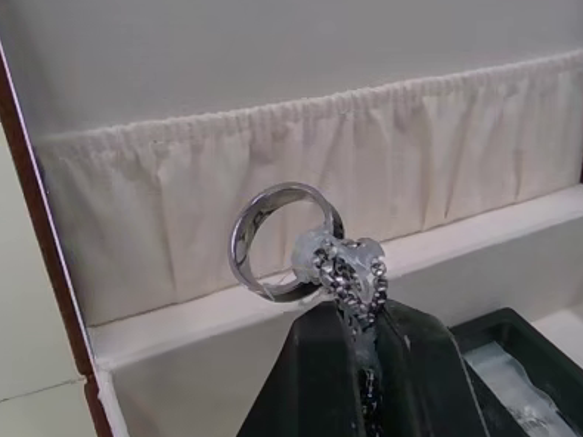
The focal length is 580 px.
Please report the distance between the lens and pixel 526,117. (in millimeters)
~227 millimeters
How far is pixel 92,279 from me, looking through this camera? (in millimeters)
~176 millimeters
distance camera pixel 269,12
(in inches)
~7 inches
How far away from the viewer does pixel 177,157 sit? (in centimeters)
~18 centimeters
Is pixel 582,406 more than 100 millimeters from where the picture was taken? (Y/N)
Y
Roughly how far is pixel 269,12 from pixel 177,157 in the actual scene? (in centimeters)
~5 centimeters
